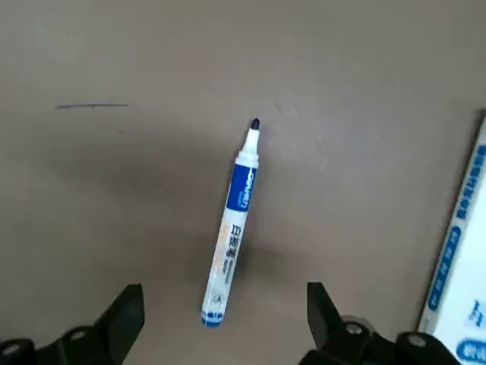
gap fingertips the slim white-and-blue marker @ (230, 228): 0.039 m
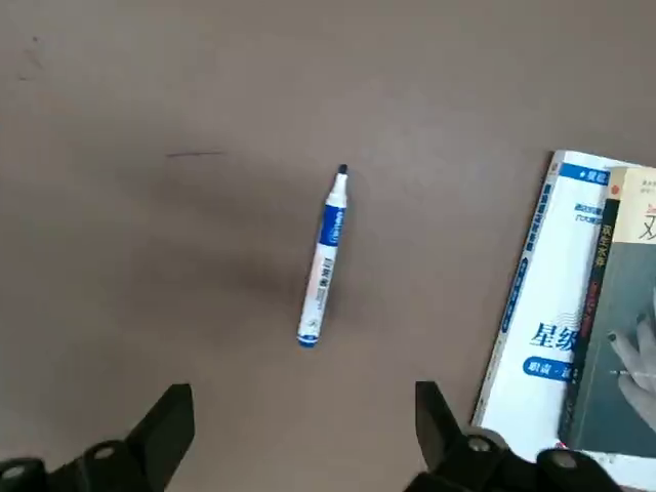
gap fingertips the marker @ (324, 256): 0.137 m
